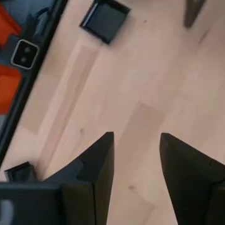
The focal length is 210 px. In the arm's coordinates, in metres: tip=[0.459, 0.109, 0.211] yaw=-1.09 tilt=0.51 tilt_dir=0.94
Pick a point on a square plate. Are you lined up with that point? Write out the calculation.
Square plate: at (104, 19)
Spot straight below the gripper: (157, 136)
Error right in the picture ≈ -0.076 m
Error up in the picture ≈ 0.181 m
Picture right, in the arm's axes = (cos(yaw), sin(yaw)) = (cos(-1.09), sin(-1.09)) = (0.462, -0.887)
Picture up, in the arm's axes = (-sin(yaw), cos(yaw)) = (0.887, 0.462)
Move = error right × picture right + error up × picture up = -0.076 × (0.462, -0.887) + 0.181 × (0.887, 0.462) = (0.125, 0.151) m
Goal = tip + move = (0.459, 0.109) + (0.125, 0.151) = (0.584, 0.260) m
Length of the move = √(0.125² + 0.151²) = 0.196 m
Lined up (within 0.02 m)? 0.196 ≥ 0.02, so no
